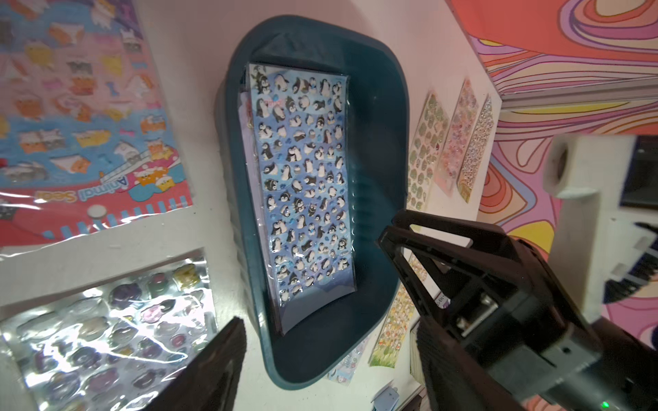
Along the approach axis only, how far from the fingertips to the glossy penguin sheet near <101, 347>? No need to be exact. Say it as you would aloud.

three centimetres

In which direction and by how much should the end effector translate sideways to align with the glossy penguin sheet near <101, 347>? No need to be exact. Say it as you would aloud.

left fourteen centimetres

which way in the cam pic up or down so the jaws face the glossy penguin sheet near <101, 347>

down

